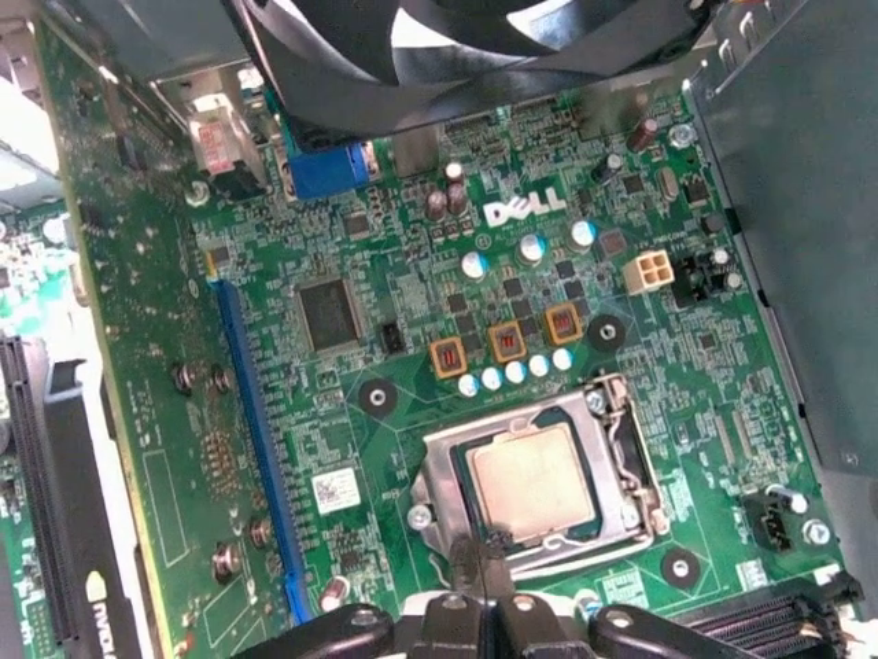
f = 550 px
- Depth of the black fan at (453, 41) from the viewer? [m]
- 0.122 metres
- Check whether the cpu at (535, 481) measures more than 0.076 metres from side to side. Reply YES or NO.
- NO
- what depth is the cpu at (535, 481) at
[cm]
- 16.1 centimetres
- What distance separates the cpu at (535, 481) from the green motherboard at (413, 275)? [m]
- 0.073 metres
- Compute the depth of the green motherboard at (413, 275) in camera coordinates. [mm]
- 173 millimetres
